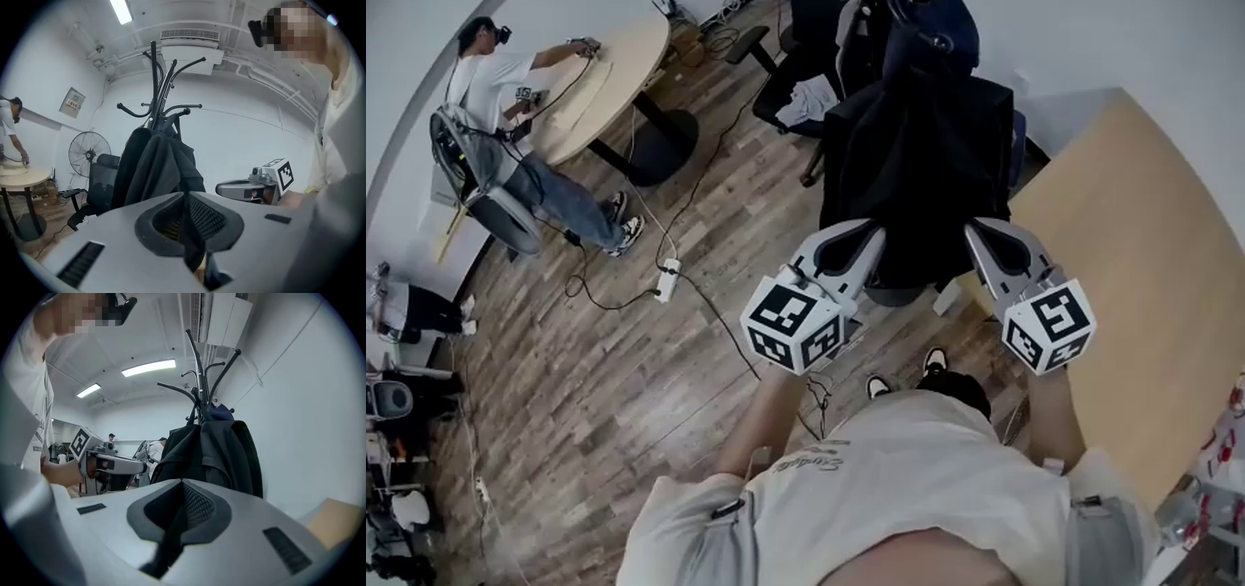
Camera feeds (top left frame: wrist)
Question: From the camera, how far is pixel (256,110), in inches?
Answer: It's about 50.7 in away.

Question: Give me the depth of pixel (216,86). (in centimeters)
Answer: Looks like 139.3 cm.

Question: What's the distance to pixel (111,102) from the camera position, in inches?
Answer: Depth: 61.4 in.

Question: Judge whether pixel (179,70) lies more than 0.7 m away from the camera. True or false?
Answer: False.

